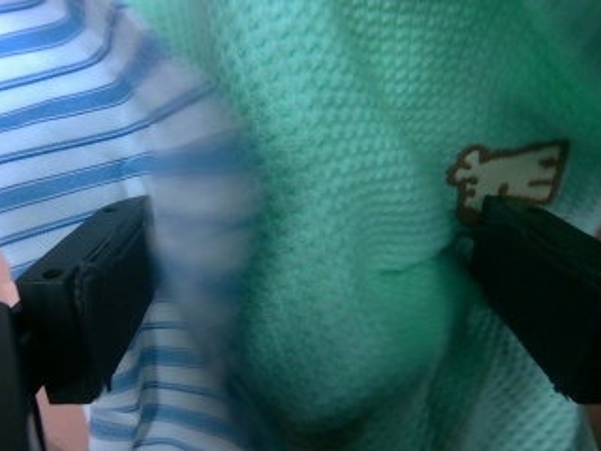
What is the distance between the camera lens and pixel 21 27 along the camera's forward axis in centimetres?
9.0

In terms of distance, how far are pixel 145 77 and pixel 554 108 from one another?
8.9 cm

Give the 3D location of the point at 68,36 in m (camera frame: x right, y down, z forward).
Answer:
(-0.054, -0.044, 0.091)

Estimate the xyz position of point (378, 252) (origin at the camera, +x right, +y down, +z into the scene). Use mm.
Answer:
(17, 6, 90)

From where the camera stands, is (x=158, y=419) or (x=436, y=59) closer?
(x=436, y=59)

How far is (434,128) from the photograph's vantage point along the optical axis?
8.9 centimetres

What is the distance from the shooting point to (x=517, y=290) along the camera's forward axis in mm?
83

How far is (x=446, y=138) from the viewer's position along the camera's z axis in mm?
90

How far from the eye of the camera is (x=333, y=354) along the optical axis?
87 millimetres

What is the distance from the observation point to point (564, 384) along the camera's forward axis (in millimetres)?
72

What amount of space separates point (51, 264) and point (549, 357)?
9.2 cm

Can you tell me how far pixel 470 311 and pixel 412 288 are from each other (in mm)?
15

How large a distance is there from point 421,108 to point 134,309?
7.5 cm

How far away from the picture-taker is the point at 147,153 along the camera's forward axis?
0.096 meters

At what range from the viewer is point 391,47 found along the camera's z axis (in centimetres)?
8.1

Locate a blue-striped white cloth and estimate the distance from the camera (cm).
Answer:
(66, 121), 9.4 cm
